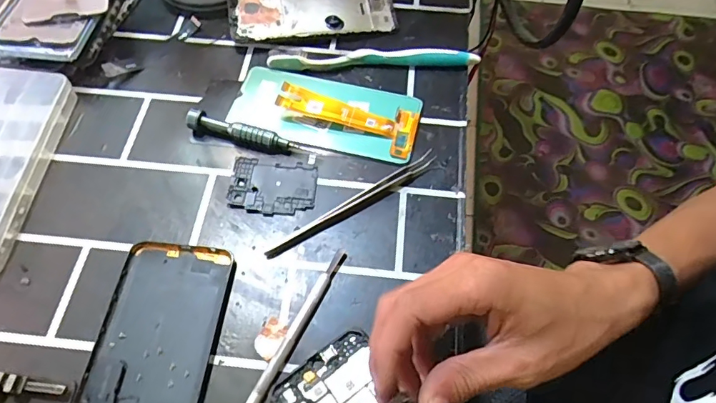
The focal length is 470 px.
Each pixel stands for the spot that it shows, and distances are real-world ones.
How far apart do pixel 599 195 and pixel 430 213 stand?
1.118 meters

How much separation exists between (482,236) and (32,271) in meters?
1.064

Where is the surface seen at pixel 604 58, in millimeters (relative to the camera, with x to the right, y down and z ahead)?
(795, -461, 1533)

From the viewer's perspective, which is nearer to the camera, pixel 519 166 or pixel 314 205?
pixel 314 205

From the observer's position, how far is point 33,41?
0.397 metres

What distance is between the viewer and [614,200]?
4.242 ft

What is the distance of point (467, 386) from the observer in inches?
8.89

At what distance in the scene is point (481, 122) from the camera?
1404mm

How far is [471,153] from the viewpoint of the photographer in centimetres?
134.7

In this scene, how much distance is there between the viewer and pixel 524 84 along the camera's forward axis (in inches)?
58.65

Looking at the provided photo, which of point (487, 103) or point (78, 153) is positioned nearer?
point (78, 153)

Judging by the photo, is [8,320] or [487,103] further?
[487,103]

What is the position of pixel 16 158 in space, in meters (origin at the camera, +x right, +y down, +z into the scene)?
(-0.272, -0.034, 0.377)

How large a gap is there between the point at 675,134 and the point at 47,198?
156.3 cm

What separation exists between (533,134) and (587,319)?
1250 millimetres

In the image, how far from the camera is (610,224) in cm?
124.3

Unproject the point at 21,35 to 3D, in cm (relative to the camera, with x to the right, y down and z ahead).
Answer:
(-28.3, -14.0, 40.0)

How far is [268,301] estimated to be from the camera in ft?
1.074

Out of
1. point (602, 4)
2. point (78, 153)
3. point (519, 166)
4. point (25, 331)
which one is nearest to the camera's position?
point (25, 331)

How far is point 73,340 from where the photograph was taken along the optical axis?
0.313 meters

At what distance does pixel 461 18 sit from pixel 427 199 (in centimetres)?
20.9

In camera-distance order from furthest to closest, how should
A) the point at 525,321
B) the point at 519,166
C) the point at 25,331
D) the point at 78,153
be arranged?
the point at 519,166
the point at 78,153
the point at 25,331
the point at 525,321

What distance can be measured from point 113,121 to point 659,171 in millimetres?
1399
